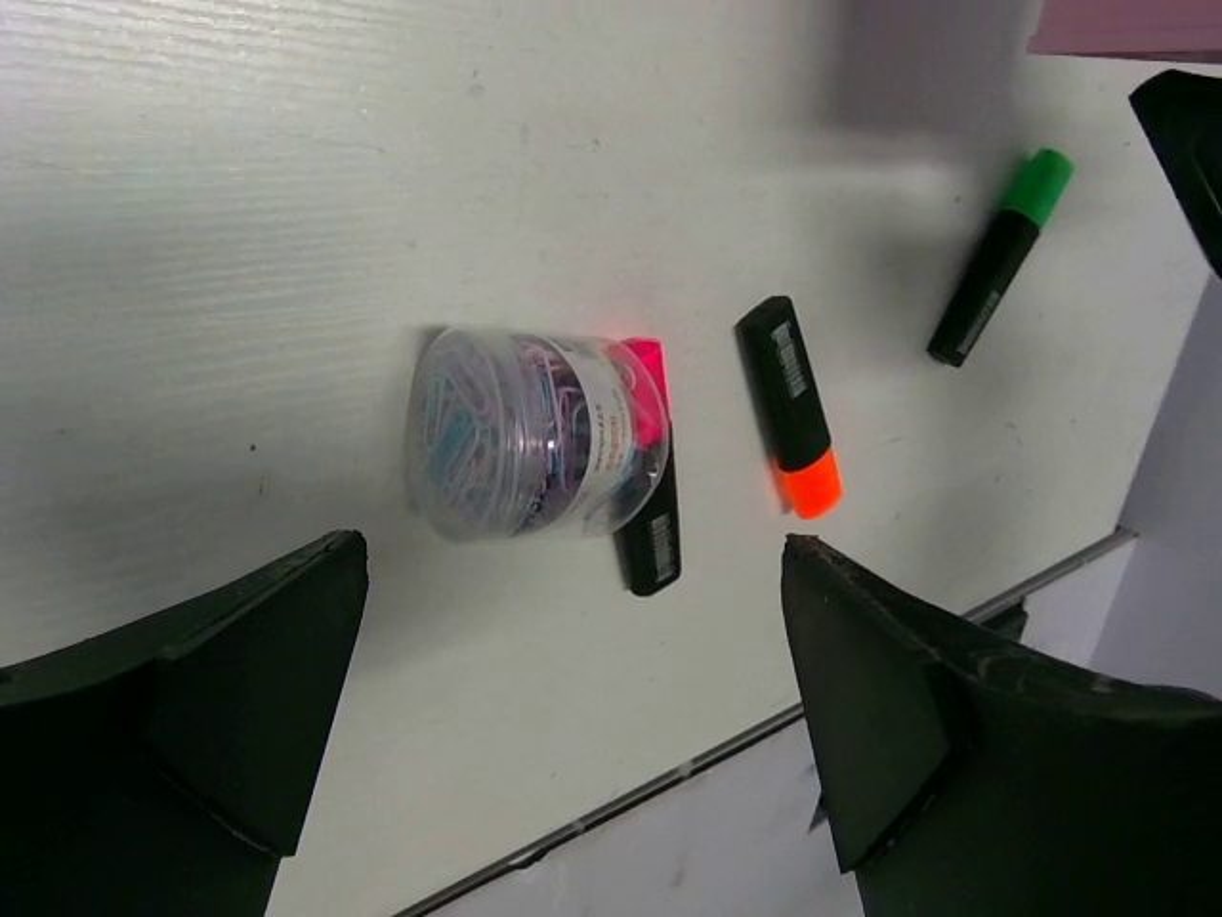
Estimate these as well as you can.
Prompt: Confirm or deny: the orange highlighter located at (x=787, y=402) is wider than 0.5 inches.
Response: Yes.

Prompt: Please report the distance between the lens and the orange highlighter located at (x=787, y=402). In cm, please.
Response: 30.0 centimeters.

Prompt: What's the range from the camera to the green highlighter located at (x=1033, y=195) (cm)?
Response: 34.5 centimeters.

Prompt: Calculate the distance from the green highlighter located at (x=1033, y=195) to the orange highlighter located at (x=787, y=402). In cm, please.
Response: 16.8 centimeters.

